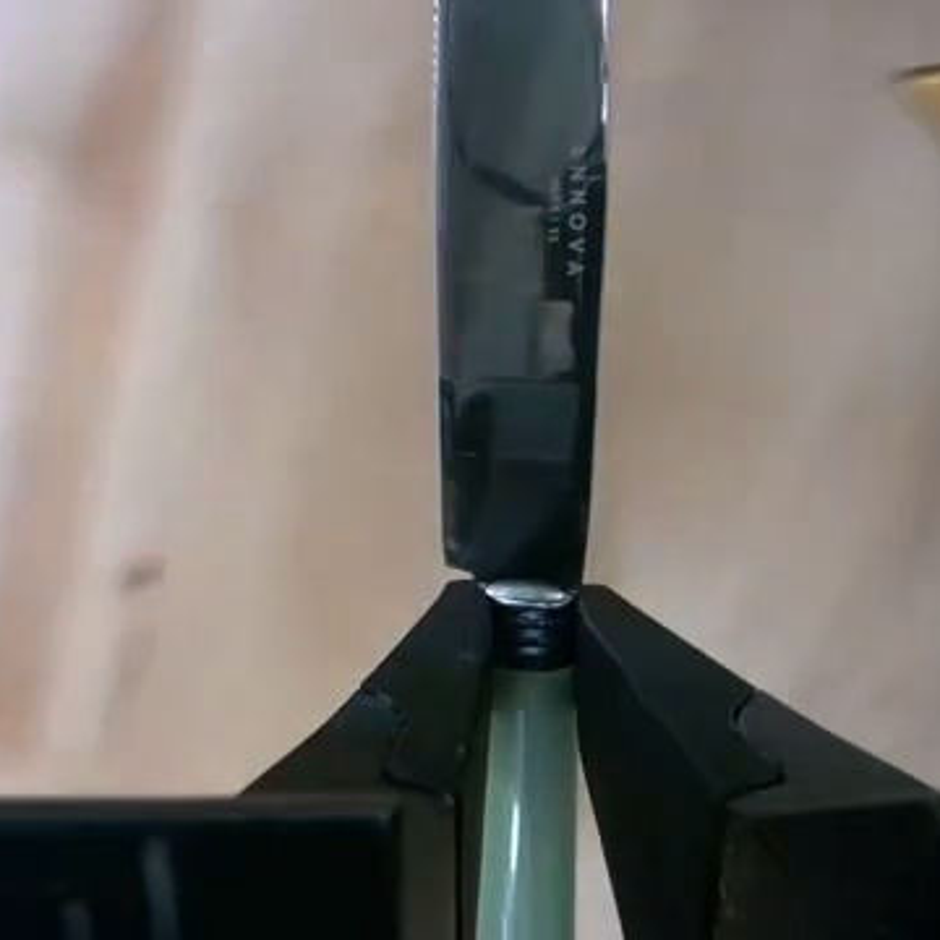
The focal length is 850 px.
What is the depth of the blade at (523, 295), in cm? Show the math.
Real span ≈ 1.7 cm
Edges: (439, 295), (599, 295)
Span in pixels = 599 - 439 = 160 px
Depth = focal length · real span / span in pixels = 850 · 1.7 / 160 = 9.0 cm
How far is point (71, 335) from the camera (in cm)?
17.0
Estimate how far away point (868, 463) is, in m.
0.140
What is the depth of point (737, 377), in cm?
14.2
